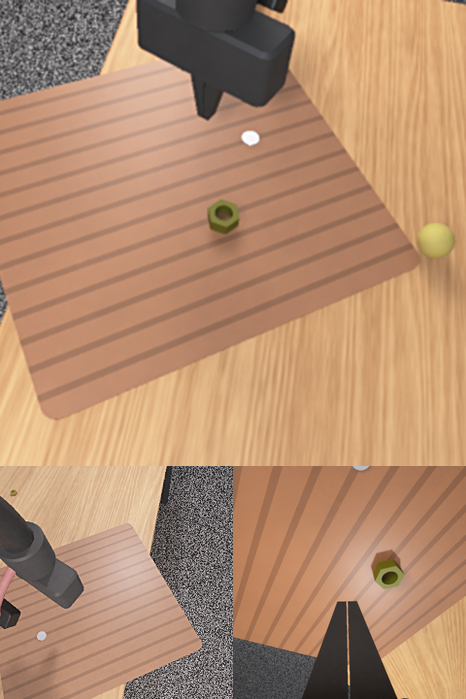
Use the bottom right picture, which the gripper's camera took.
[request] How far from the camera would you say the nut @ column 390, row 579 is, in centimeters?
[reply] It's 22.3 cm away.
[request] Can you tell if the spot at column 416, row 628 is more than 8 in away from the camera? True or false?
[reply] True.
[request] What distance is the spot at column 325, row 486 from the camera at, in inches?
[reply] The camera is 6.3 in from the spot at column 325, row 486.
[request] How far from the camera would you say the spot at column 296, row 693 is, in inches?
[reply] Approximately 92.4 in.
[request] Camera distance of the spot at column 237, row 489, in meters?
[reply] That's 0.157 m.
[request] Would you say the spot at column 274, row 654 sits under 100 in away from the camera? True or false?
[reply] True.
